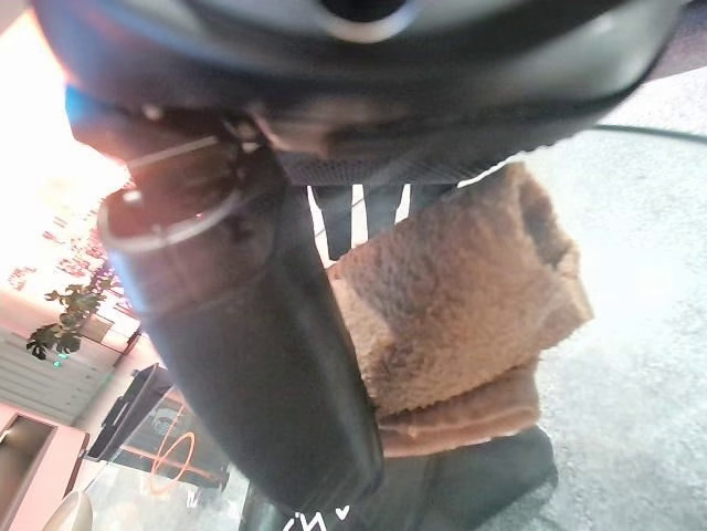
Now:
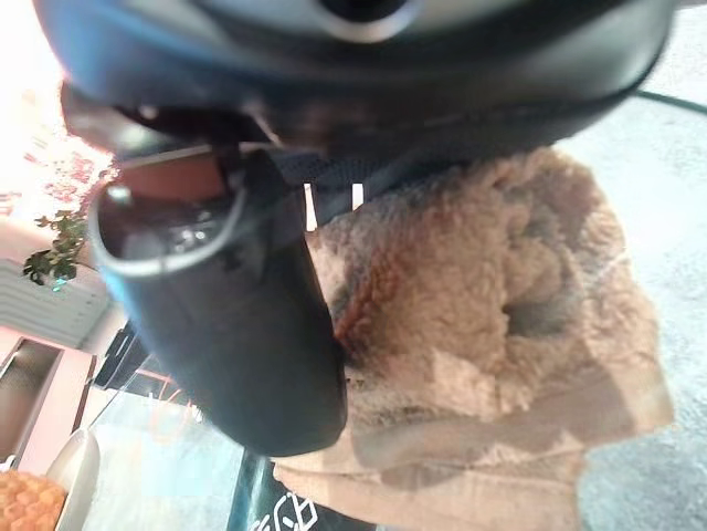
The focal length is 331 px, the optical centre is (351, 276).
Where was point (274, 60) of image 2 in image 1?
on the gripper
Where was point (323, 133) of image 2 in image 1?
on the gripper
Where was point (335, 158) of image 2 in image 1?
on the gripper
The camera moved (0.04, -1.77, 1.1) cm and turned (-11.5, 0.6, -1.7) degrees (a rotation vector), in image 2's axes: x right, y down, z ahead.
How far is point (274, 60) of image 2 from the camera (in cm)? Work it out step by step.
In image 1: it moves with the camera, so can't triangulate
Estimated depth ~ 4.2 cm
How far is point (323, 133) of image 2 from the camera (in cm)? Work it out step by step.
In image 1: it moves with the camera, so can't triangulate
Estimated depth ~ 5.3 cm
